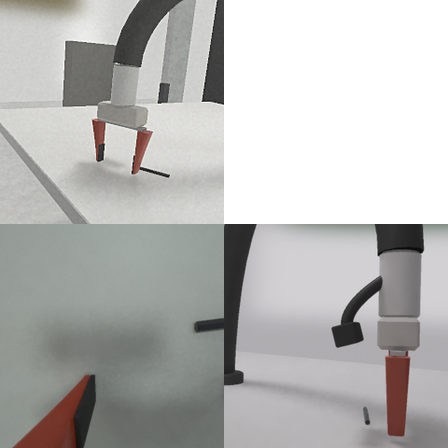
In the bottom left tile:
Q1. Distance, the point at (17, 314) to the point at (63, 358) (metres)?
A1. The point at (63, 358) lies at a distance from the point at (17, 314) of about 0.035 m.

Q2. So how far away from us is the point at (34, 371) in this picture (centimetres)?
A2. The distance from the camera to the point at (34, 371) is 11.0 cm.

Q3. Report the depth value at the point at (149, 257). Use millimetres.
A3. The distance between the lens and the point at (149, 257) is 90 mm.

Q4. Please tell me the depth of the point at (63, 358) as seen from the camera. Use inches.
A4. In camera coordinates, the point at (63, 358) has a depth of 4.2 in.

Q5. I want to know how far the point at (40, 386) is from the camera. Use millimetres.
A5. Looking through the camera, the point at (40, 386) is about 112 mm away.

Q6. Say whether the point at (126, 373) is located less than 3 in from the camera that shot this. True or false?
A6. false

